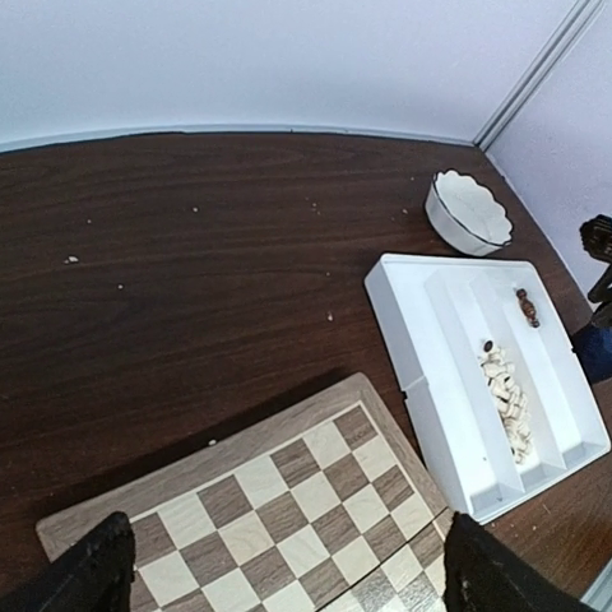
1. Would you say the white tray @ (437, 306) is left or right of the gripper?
Right
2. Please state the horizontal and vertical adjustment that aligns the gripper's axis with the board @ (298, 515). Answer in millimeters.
Right by 7 mm / down by 162 mm
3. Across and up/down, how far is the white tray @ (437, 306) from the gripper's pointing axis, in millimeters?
Right by 165 mm / down by 90 mm
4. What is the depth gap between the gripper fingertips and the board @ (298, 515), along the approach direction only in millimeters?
141 mm
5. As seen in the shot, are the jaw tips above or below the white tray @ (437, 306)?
Below
